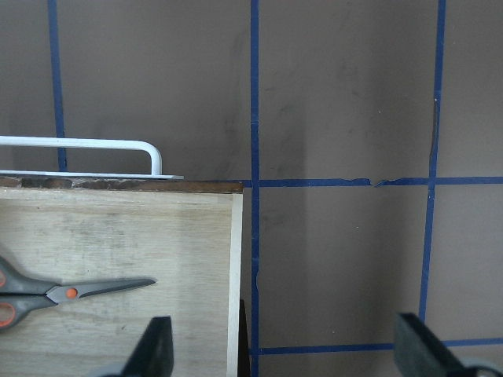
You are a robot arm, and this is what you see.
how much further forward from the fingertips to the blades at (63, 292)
18.9 cm
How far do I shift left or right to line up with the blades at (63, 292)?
19.7 cm left
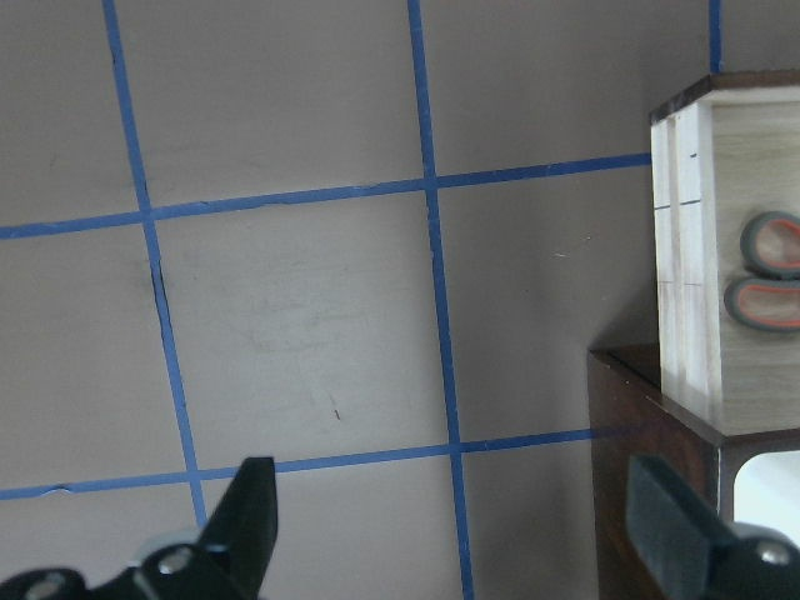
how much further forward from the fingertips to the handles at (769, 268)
22.2 cm
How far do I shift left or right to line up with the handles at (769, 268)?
22.6 cm right
